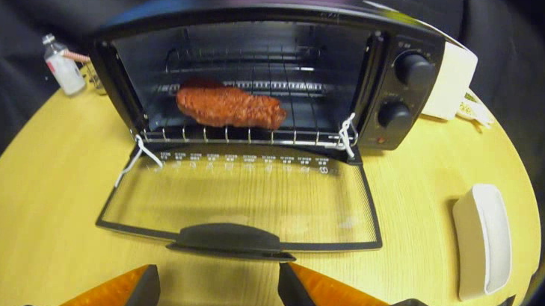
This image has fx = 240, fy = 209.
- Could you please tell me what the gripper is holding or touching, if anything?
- The gripper does not appear to be holding anything.
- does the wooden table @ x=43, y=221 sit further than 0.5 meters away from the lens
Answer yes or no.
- no
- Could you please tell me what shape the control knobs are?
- Round
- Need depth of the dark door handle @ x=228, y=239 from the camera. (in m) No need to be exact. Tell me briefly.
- The depth of the dark door handle @ x=228, y=239 is 0.21 meters.
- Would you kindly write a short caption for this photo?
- A reddish-brown food-like item rests on the rack of an open toaster oven on a light wooden table.
